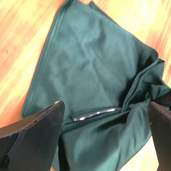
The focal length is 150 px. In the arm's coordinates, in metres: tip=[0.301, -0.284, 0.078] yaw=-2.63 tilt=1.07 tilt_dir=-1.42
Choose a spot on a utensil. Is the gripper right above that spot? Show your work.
Utensil: at (95, 114)
Where the gripper would land: (78, 104)
Gap right in the image: about 0.027 m
Gap up in the image: about -0.014 m
Image right, in the arm's axes = (cos(yaw), sin(yaw)) = (cos(-2.63), sin(-2.63)) = (-0.872, -0.490)
Image up, in the arm's axes = (-sin(yaw), cos(yaw)) = (0.490, -0.872)
Move = gap right * image right + gap up * image up = 0.027 * (-0.872, -0.490) + (-0.014) * (0.490, -0.872) = (-0.030, -0.001) m
Goal = tip + move = (0.301, -0.284) + (-0.030, -0.001) = (0.271, -0.285) m
Distance to move = sqrt((-0.030)^2 + (-0.001)^2) = 0.030 m
Lined up (within 0.02 m)? 0.030 >= 0.02, so no
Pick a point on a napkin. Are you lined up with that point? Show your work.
Napkin: at (95, 60)
Where the gripper would land: (78, 104)
Gap right in the image: about 0.024 m
Gap up in the image: about 0.063 m
Image right, in the arm's axes = (cos(yaw), sin(yaw)) = (cos(-2.63), sin(-2.63)) = (-0.872, -0.490)
Image up, in the arm's axes = (-sin(yaw), cos(yaw)) = (0.490, -0.872)
Move = gap right * image right + gap up * image up = 0.024 * (-0.872, -0.490) + 0.063 * (0.490, -0.872) = (0.010, -0.067) m
Goal = tip + move = (0.301, -0.284) + (0.010, -0.067) = (0.311, -0.351) m
Distance to move = sqrt(0.010^2 + (-0.067)^2) = 0.068 m
Lined up (within 0.02 m)? 0.068 >= 0.02, so no
